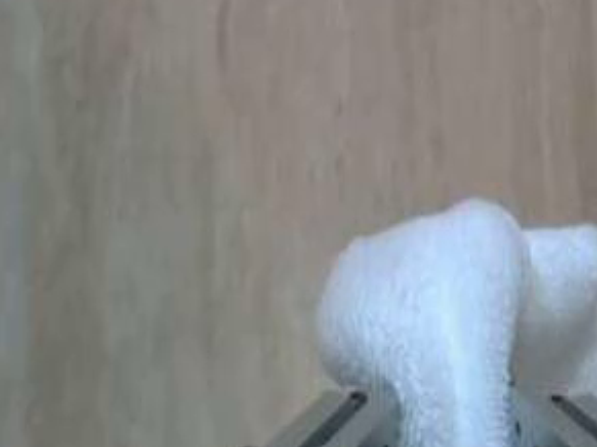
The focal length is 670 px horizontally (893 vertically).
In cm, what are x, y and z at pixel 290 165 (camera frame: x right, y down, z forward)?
(-0.2, -1.8, 27.3)

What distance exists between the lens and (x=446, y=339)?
0.162 metres

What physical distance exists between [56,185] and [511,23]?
0.249 meters

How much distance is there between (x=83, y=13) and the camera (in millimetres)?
227

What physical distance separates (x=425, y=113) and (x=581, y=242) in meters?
0.124

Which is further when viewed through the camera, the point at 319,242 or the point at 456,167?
the point at 456,167

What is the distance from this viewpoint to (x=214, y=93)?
25.3cm

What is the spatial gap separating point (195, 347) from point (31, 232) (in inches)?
2.45

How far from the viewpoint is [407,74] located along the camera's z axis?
0.311 m

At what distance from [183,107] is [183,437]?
0.087 meters

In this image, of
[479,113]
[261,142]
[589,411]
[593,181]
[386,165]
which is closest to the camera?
[589,411]

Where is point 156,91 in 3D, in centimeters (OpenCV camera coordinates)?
(-4.7, -3.5, 24.1)

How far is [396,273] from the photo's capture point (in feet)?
0.573

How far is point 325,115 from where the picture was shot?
0.928 ft

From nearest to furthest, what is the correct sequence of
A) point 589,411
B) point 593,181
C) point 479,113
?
point 589,411 → point 479,113 → point 593,181

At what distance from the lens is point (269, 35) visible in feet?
0.878

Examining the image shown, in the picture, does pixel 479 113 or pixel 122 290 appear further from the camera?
pixel 479 113

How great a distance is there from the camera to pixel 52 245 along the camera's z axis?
223 mm

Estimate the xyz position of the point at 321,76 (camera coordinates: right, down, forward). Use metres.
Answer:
(0.011, -0.047, 0.282)

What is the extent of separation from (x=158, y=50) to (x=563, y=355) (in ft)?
0.515

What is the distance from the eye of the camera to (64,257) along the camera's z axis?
22.5 cm

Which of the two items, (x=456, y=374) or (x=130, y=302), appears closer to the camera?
(x=456, y=374)
